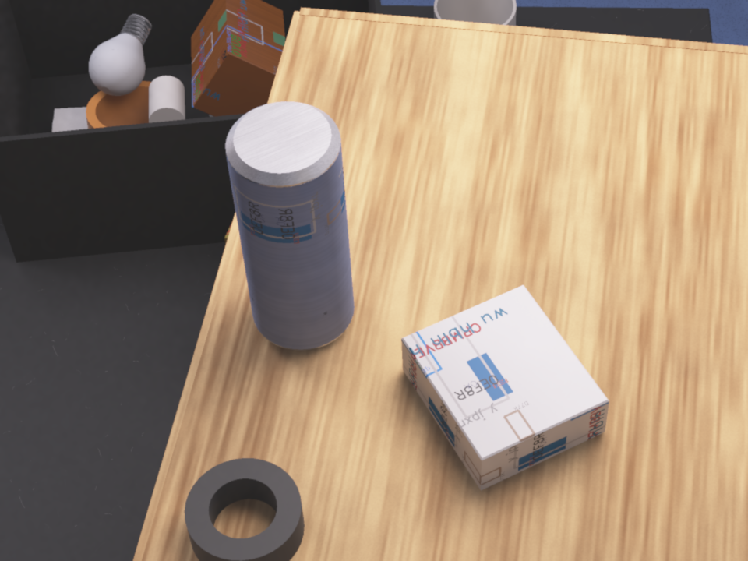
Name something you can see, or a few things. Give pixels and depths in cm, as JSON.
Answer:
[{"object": "can", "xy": [292, 223], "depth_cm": 73.6}]

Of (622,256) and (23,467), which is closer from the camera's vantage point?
(622,256)

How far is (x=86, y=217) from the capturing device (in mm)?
1529

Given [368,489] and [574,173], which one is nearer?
[368,489]

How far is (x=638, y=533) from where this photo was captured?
0.746 m

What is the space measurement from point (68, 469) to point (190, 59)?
515mm

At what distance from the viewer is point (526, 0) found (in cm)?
300.6

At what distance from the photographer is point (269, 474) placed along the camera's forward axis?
0.752 metres

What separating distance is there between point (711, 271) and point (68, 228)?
84.4cm

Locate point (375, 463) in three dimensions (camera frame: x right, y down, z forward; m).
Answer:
(0.001, 0.089, 0.776)

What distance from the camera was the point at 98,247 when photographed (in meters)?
1.564

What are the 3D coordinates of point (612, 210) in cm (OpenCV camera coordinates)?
(13.0, -3.8, 87.0)

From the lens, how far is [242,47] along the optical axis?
1.500 metres

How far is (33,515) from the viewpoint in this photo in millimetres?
1392

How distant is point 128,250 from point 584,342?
0.836m

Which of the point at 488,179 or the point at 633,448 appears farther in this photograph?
the point at 488,179

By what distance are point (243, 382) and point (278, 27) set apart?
81.3cm

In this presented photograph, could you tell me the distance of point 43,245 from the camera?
155.4cm
